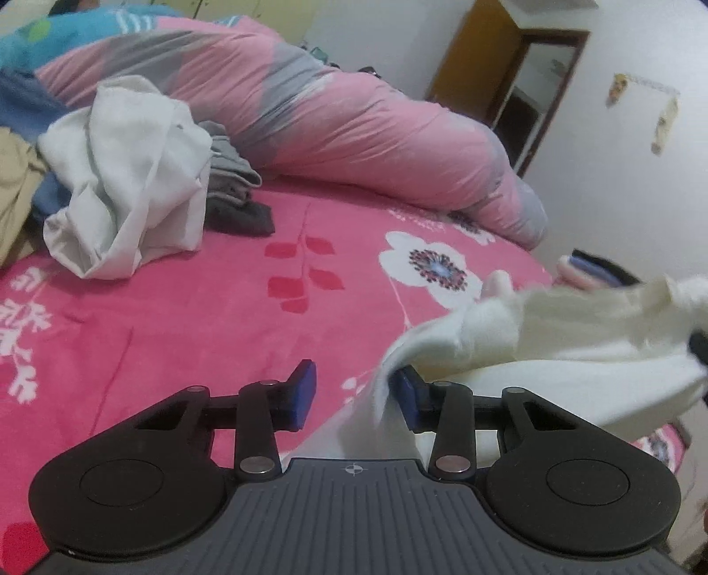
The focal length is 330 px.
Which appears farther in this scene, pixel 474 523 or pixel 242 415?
pixel 242 415

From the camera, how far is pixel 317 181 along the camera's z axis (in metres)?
0.673

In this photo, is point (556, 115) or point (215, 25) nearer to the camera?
point (215, 25)

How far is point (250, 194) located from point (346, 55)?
2.195 meters

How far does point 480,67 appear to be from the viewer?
2007 millimetres

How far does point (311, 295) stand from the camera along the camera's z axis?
0.372m

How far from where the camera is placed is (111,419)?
15.8 cm

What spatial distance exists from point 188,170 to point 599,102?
7.264 feet

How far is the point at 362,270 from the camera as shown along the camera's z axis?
46.8 cm

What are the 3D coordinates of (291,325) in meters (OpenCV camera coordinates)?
(-0.063, 0.032, 0.317)

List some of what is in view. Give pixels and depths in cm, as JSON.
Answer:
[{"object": "pink floral bedsheet", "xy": [177, 319], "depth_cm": 25.7}]

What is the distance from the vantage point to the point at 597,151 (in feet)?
4.588

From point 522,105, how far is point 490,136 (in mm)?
1935

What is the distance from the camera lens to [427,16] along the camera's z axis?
5.927 ft

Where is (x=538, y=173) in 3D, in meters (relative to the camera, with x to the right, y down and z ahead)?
(1.193, -0.785, 1.842)

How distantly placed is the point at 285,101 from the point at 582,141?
6.215ft

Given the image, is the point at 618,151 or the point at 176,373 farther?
the point at 618,151

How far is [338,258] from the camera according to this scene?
467mm
